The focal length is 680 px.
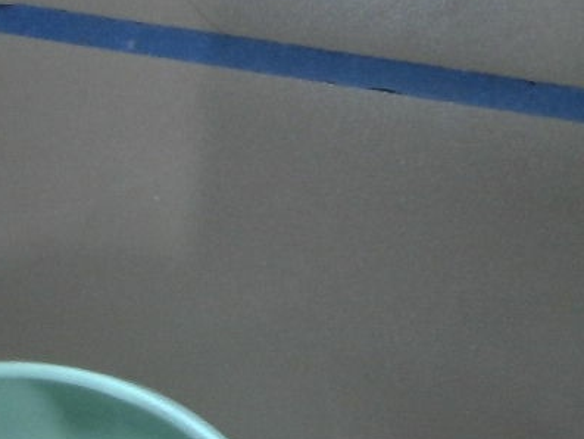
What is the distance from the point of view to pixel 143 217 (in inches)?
7.77

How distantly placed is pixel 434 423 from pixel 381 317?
0.104ft

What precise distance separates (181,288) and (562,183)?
11.2cm

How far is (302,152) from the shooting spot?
19.7cm

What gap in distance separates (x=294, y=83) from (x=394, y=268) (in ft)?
0.200

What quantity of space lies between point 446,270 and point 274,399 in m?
0.060

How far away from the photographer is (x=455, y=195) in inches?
7.65

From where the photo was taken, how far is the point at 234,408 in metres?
0.193

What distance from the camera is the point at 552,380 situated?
19.0 cm

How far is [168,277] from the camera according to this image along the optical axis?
0.196 meters

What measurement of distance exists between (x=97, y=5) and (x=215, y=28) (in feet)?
0.121

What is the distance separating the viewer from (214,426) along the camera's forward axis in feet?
0.631

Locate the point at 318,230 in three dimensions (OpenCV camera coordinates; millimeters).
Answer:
(8, 3, 195)

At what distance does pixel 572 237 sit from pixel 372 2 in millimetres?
88

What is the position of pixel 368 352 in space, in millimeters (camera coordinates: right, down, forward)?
(21, 37, 192)

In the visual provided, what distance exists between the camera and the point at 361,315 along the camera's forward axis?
0.633 feet

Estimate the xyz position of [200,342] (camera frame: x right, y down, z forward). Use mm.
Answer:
(-26, 35, 194)

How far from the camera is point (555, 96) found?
195 millimetres
